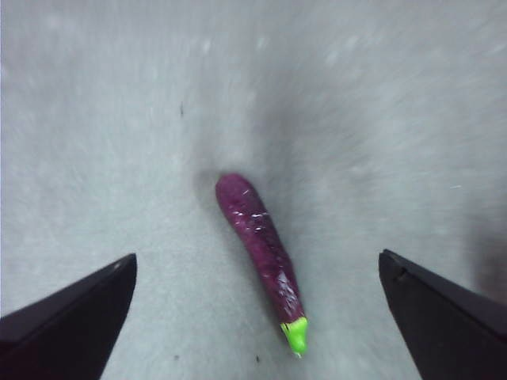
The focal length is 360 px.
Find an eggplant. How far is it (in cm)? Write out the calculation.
Position in the image: (258, 238)
Edges: (225, 173), (306, 333)
Size in pixels = sqrt((306 - 225)**2 + (333 - 173)**2) = 179 px
Physical size ~ 16.2 cm
Distance from the camera = focal length * physical size / size in pixels = 360 * 16.2 / 179 = 32.6 cm
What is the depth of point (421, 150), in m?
0.377
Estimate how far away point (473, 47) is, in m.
0.410
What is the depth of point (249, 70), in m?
0.409
